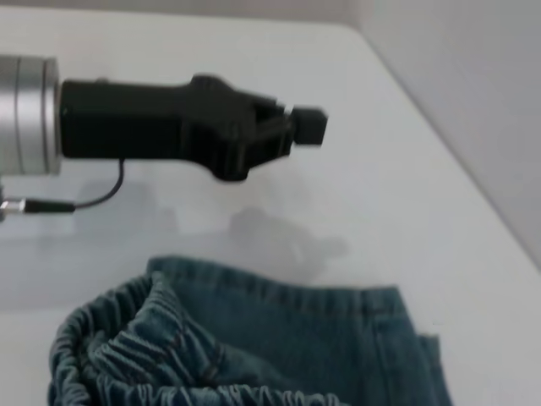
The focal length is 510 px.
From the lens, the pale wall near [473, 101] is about 482 mm away.
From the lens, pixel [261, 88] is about 513 mm away.
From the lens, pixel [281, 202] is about 408 mm away.
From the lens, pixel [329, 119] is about 497 mm away.
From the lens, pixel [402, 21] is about 580 mm away.
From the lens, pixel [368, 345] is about 326 mm away.
